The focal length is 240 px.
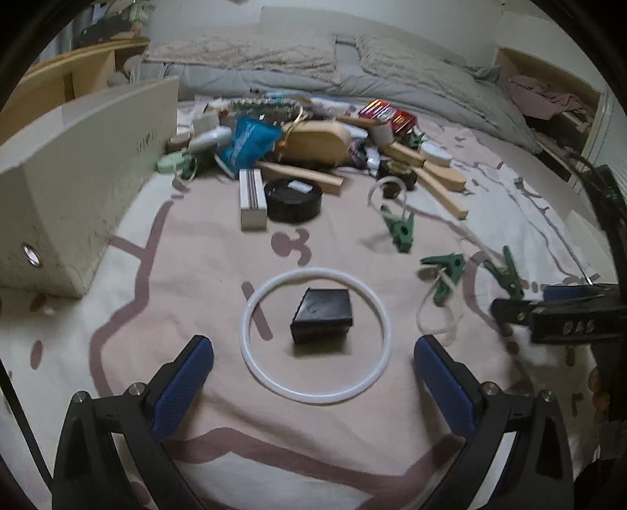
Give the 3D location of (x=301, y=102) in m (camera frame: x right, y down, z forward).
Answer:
(-0.012, -0.210, 0.253)

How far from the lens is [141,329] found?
113 millimetres

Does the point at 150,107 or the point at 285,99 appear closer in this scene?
the point at 150,107

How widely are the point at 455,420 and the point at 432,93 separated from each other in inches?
40.90

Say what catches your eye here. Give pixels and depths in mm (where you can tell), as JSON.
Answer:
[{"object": "beige box", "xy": [78, 177]}, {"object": "small black box", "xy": [321, 314], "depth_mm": 110}, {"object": "white ring", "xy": [244, 332]}, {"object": "black round tin", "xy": [293, 199], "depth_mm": 178}, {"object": "pink-and-white blanket", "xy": [196, 274], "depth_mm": 144}]

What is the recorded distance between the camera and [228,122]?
0.727 feet

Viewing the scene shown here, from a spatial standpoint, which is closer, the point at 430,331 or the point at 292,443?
the point at 292,443

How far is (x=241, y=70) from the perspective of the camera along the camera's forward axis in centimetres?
54.9

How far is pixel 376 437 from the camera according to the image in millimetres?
89

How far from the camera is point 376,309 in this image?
13.9cm

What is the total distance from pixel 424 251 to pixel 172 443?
208 millimetres

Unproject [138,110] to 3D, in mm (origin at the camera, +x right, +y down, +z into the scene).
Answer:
(-172, -157, 154)

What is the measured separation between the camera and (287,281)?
14.7 centimetres

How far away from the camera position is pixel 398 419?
96mm

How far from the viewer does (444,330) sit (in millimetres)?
132

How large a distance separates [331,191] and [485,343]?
0.606ft

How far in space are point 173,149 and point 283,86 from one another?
1.765ft
